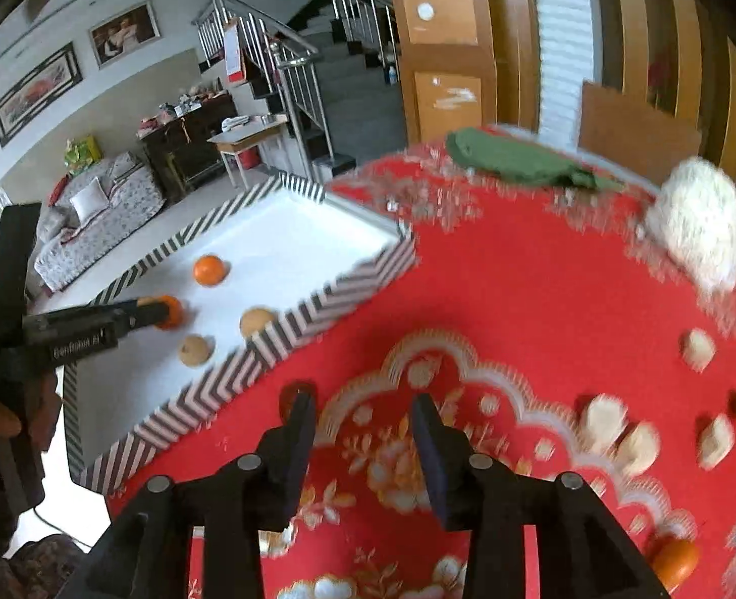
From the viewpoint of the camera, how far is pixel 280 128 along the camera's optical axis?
2105mm

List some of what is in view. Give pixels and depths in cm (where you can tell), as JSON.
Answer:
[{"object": "white net bag", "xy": [698, 227]}, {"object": "green cloth", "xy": [517, 159], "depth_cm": 35.8}, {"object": "dark red fruit", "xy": [290, 399]}, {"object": "orange", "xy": [676, 560]}, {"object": "red tablecloth", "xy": [533, 293], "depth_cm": 22.3}]

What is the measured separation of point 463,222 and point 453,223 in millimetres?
11

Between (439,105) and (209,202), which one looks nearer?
(439,105)

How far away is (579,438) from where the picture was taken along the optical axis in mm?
142

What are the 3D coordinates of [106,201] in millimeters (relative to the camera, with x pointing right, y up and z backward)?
(-2655, 1075, -2234)

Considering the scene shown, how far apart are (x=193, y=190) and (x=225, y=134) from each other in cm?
87.8

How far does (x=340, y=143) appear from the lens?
2093 millimetres

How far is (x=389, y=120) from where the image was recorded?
2343mm

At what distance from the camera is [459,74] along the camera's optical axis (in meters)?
0.816

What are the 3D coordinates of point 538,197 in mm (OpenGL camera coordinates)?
(205, 126, -322)

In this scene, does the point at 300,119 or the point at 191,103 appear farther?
the point at 191,103

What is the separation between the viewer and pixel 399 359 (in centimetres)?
20.1

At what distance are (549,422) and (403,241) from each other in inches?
6.38

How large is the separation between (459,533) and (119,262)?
2.995m

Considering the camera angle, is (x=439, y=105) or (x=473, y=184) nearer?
(x=473, y=184)

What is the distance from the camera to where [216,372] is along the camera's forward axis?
0.171 m

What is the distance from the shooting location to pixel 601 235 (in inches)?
10.39
